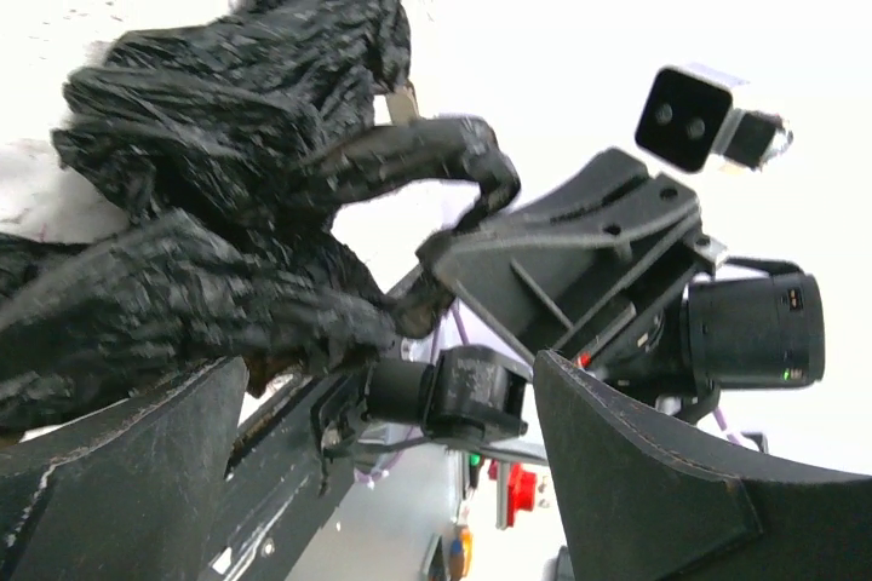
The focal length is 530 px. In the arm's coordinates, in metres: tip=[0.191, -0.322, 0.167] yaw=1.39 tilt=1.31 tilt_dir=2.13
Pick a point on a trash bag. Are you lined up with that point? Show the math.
Trash bag: pixel (166, 301)
Where the gripper would land if lowered straight down: (263, 350)
Gap right in the picture ≈ -0.019 m
Gap up in the picture ≈ 0.017 m
Picture right, in the arm's axes = (cos(yaw), sin(yaw)) = (cos(1.39), sin(1.39)) = (0.180, 0.984)
Picture up, in the arm's axes = (-sin(yaw), cos(yaw)) = (-0.984, 0.180)
Move = gap right × picture right + gap up × picture up = -0.019 × (0.180, 0.984) + 0.017 × (-0.984, 0.180) = (-0.020, -0.016) m
New position = tip + move = (0.191, -0.322) + (-0.020, -0.016) = (0.171, -0.338) m
Length of the move = √((-0.020)² + (-0.016)²) = 0.026 m
Lined up (within 0.02 m)? 0.026 ≥ 0.02, so no
